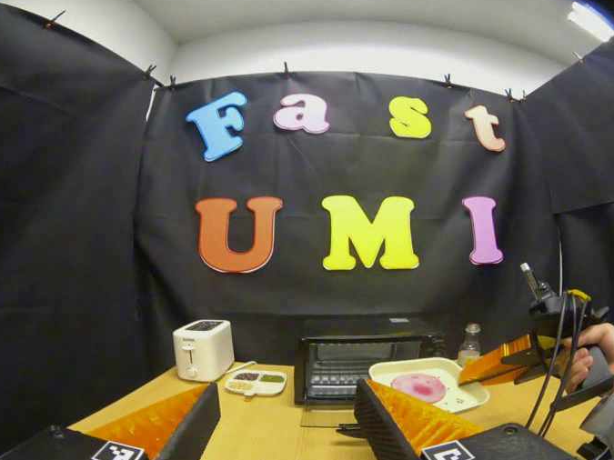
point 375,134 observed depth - 42 inches
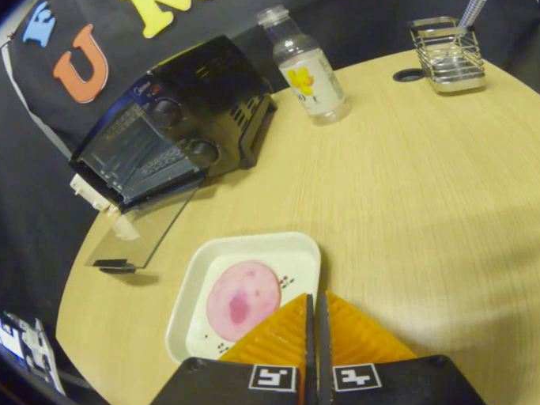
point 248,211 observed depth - 11 inches
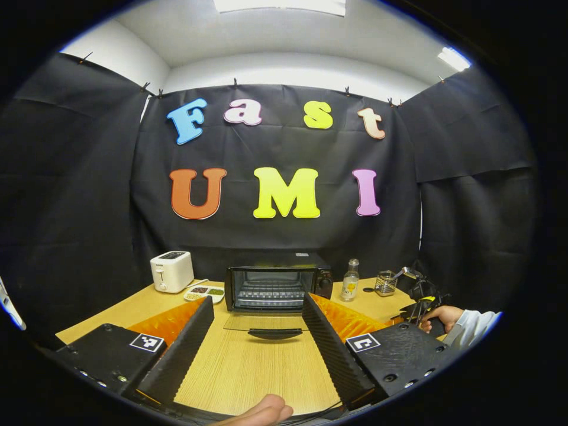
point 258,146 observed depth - 37 inches
